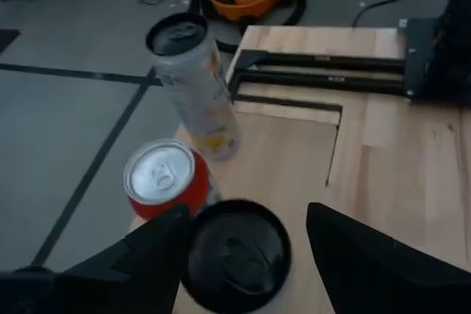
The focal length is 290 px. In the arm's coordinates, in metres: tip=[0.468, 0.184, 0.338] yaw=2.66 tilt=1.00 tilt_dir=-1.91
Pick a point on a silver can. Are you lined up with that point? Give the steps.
Silver can: at (181, 44)
Going straight down, the gripper lands at: (262, 248)
Gap right in the image ≈ -0.049 m
Gap up in the image ≈ 0.166 m
Image right, in the arm's axes = (cos(yaw), sin(yaw)) = (cos(2.66), sin(2.66)) = (-0.886, 0.463)
Image up, in the arm's axes = (-sin(yaw), cos(yaw)) = (-0.463, -0.886)
Move = gap right * image right + gap up * image up = -0.049 * (-0.886, 0.463) + 0.166 * (-0.463, -0.886) = (-0.033, -0.170) m
New position = tip + move = (0.468, 0.184) + (-0.033, -0.170) = (0.435, 0.014) m
Length of the move = sqrt((-0.033)^2 + (-0.170)^2) = 0.173 m
Lined up (within 0.02 m)? 0.173 >= 0.02, so no
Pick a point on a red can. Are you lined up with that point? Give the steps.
Red can: at (169, 180)
Going straight down, the gripper lands at: (262, 248)
Gap right in the image ≈ -0.063 m
Gap up in the image ≈ 0.065 m
Image right, in the arm's axes = (cos(yaw), sin(yaw)) = (cos(2.66), sin(2.66)) = (-0.886, 0.463)
Image up, in the arm's axes = (-sin(yaw), cos(yaw)) = (-0.463, -0.886)
Move = gap right * image right + gap up * image up = -0.063 * (-0.886, 0.463) + 0.065 * (-0.463, -0.886) = (0.026, -0.087) m
New position = tip + move = (0.468, 0.184) + (0.026, -0.087) = (0.494, 0.097) m
Length of the move = sqrt(0.026^2 + (-0.087)^2) = 0.091 m
Lined up (within 0.02 m)? 0.091 >= 0.02, so no
